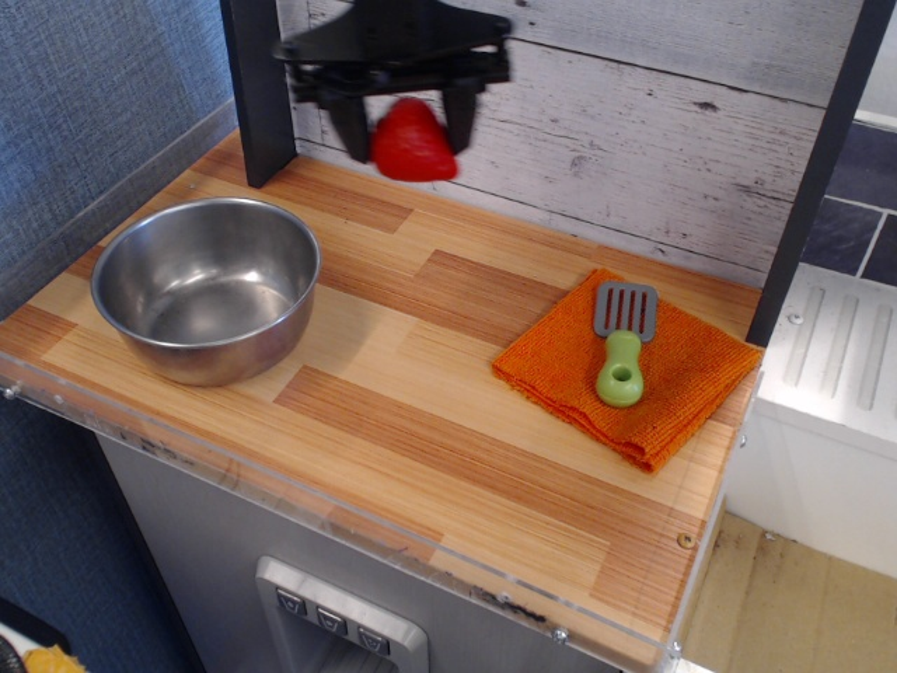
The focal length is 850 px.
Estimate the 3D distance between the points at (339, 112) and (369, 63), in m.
0.030
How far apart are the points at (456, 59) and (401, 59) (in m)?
0.027
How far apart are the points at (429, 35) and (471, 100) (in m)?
0.034
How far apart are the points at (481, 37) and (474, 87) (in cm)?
2.2
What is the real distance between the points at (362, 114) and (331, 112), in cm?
2.8
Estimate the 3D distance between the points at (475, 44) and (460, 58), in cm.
1.3
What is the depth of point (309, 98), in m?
0.391
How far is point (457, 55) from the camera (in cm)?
37.7
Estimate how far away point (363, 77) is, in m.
0.384
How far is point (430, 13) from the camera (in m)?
0.375
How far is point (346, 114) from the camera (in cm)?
38.8
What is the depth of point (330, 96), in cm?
37.8
